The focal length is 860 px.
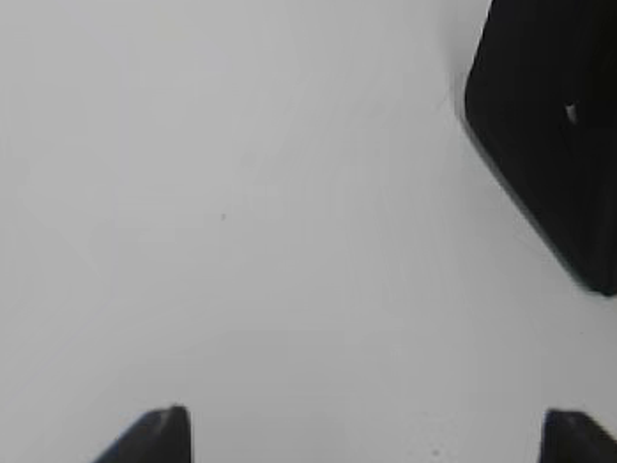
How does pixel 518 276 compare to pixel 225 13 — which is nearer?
pixel 518 276

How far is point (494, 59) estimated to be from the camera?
424 mm

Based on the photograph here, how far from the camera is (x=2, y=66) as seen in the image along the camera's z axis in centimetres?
53.0

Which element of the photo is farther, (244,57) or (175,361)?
(244,57)

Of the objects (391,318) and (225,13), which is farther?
(225,13)

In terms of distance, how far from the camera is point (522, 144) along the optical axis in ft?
1.365

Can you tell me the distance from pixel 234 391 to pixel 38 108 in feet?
0.750

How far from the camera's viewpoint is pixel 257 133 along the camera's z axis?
1.569 feet

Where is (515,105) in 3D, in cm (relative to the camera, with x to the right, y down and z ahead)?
(10.0, -6.1, 41.5)

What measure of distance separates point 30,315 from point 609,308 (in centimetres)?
25.9

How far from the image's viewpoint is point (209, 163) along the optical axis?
0.463 meters

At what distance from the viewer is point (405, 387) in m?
0.359

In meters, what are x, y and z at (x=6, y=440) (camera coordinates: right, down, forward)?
(-0.120, 0.083, 0.351)

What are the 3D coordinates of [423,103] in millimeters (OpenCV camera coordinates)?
(65, -73, 492)

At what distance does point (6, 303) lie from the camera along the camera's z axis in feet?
1.314

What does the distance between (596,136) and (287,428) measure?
6.89 inches

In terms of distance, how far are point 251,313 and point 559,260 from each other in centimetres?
14.7

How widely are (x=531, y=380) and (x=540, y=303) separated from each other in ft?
0.141

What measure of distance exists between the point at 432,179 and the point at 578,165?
0.303 feet

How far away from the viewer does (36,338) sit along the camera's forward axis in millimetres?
386

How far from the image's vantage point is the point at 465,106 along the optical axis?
1.541ft
